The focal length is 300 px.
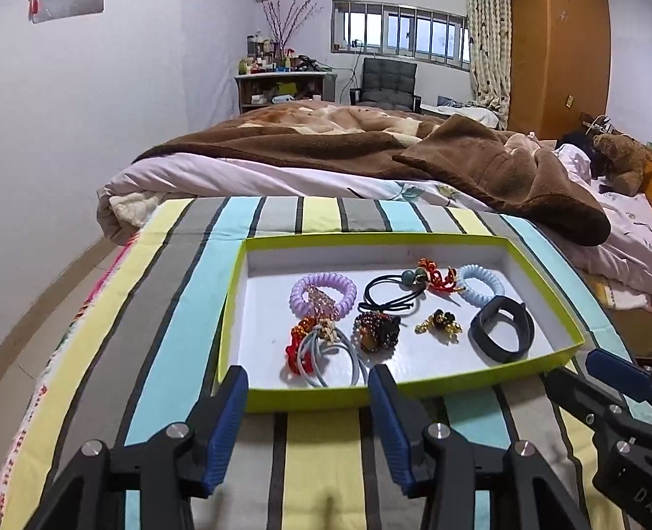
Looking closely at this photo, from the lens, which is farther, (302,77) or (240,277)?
(302,77)

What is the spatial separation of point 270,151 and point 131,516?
0.705 m

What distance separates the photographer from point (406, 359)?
201 mm

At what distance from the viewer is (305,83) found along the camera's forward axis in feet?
7.194

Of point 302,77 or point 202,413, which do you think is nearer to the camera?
point 202,413

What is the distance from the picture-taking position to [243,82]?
2.092 m

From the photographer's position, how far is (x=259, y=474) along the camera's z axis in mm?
134

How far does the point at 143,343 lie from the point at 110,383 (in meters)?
0.044

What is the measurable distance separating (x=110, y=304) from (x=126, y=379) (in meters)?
0.094

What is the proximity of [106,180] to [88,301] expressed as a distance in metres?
1.234

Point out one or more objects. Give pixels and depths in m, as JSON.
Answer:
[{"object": "striped blanket", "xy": [311, 472], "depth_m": 0.137}, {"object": "green tray", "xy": [409, 385], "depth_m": 0.156}]

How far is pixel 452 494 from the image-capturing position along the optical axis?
4.9cm

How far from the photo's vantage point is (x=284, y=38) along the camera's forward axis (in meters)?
2.103

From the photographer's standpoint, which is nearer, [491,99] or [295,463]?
[295,463]

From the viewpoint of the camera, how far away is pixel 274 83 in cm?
220.9

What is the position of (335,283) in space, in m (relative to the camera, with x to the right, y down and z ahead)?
(0.008, 0.016, 0.258)

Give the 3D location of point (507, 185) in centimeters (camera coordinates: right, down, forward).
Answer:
(39.4, -18.1, 55.8)

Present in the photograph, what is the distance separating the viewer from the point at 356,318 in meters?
0.216
